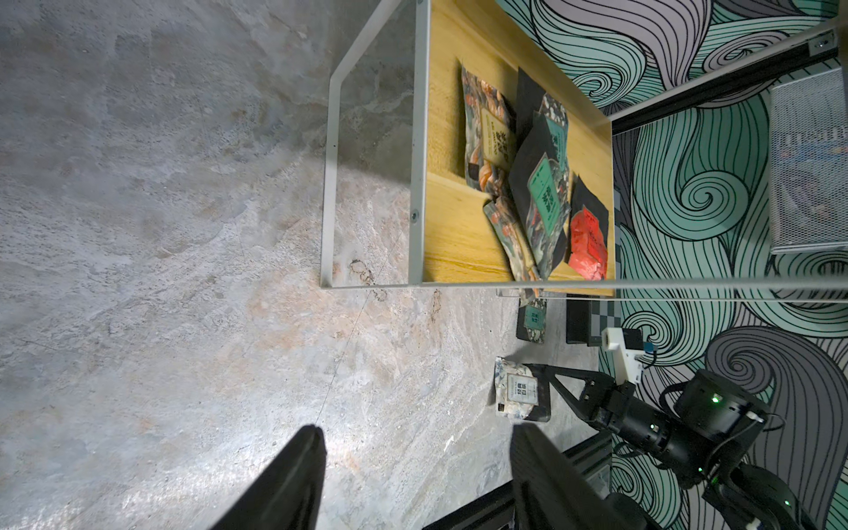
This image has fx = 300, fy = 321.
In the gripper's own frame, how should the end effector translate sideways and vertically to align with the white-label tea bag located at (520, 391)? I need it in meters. To line the gripper up with the white-label tea bag located at (520, 391) in its own frame, it should move 0.156m to the right and 0.272m down.
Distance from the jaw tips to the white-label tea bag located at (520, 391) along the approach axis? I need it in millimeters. Ignoring sideways offset, the white-label tea bag located at (520, 391) is ahead of the fingertips along the approach axis by 265mm.
